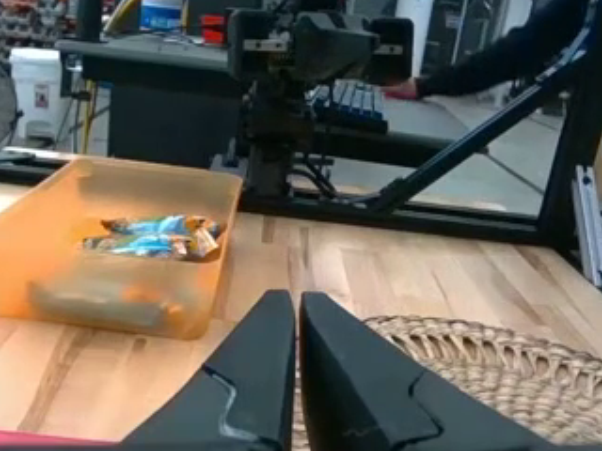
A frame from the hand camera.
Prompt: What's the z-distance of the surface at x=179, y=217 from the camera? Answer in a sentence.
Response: Seen from the camera, the surface at x=179, y=217 lies at a depth of 25.3 inches.

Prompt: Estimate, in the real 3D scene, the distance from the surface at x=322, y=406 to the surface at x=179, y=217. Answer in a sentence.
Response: As the crow flies, the surface at x=322, y=406 to the surface at x=179, y=217 is 22.6 inches.

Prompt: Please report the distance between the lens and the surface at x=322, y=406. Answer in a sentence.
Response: The distance from the camera to the surface at x=322, y=406 comes out to 3.4 inches.

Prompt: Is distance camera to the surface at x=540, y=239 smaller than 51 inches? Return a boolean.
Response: true

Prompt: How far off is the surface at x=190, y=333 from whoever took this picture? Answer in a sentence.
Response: Relative to the camera, the surface at x=190, y=333 sits at a depth of 18.0 inches.

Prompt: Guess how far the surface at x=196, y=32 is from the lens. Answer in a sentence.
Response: The range from the camera to the surface at x=196, y=32 is 60.3 inches.

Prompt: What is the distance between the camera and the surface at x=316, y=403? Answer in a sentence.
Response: The surface at x=316, y=403 sits 3.5 inches from the camera.

